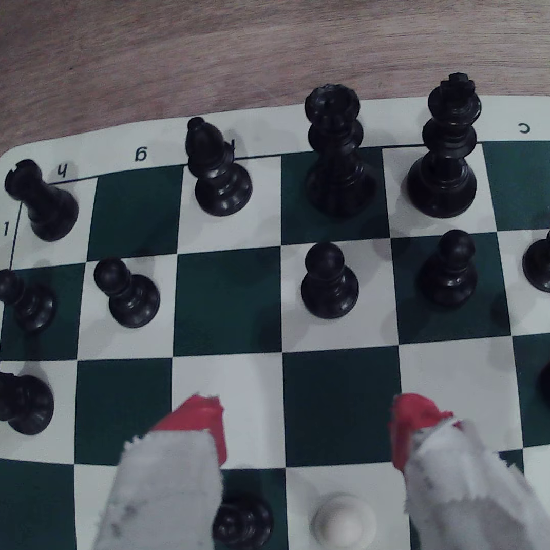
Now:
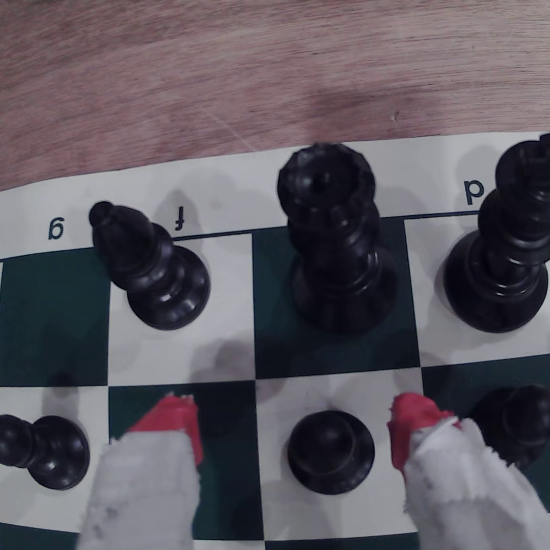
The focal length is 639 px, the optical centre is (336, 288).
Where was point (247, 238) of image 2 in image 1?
[278, 159]
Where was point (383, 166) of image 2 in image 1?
[369, 116]
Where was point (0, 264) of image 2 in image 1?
[95, 179]
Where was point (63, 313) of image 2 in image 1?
[146, 208]
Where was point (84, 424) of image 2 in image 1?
[158, 281]
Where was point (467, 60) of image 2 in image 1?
[430, 49]
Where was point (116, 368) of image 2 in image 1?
[183, 242]
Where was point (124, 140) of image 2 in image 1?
[190, 98]
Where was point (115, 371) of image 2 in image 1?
[182, 244]
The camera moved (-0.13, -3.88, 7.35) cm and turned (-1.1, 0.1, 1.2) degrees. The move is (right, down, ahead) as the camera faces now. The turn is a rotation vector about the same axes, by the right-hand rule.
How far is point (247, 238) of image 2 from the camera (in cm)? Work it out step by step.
In image 1: (278, 159)
Lens distortion: small
With the camera's turn undone = (278, 159) rotated by (1.1, -0.1, -1.2) degrees = (274, 147)
Shift in y = 147 - 238 = -91 px
Pixels from centre = 147 - 288 = -141 px
Depth = (focal length * move down - pixels from centre * move ahead) / shift = (639 * (-3.88) - (-141) * 7.35) / (-91) = (-2479.32 - (-1036.35)) / (-91) = -1442.97 / (-91) = 15.9 cm
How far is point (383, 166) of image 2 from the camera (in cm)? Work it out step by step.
In image 1: (369, 116)
Lens distortion: too large to triangulate
Depth ≈ 15.6 cm
